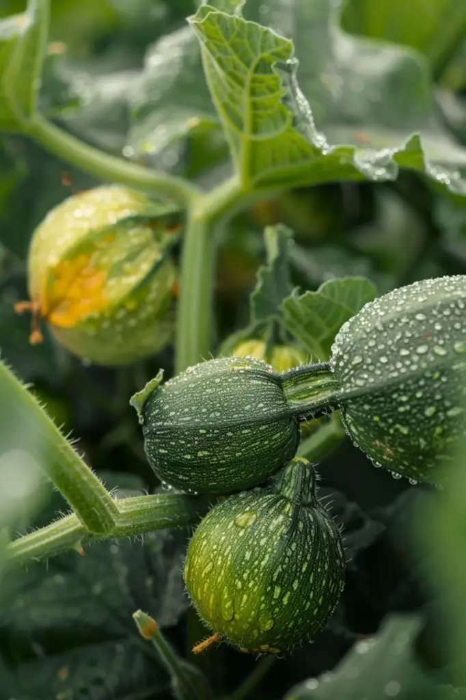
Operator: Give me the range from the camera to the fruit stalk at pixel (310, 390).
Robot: 55.2 cm
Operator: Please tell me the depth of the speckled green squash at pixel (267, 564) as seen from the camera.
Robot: 53.0 cm
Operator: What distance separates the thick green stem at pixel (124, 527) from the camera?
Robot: 55.7 cm
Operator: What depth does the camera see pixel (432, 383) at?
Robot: 50.5 cm
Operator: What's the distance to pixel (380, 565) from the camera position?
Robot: 68.2 cm
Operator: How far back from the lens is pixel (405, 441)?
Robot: 51.4 cm
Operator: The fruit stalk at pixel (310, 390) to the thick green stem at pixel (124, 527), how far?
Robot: 10.9 cm
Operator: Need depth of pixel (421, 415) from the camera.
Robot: 50.8 cm
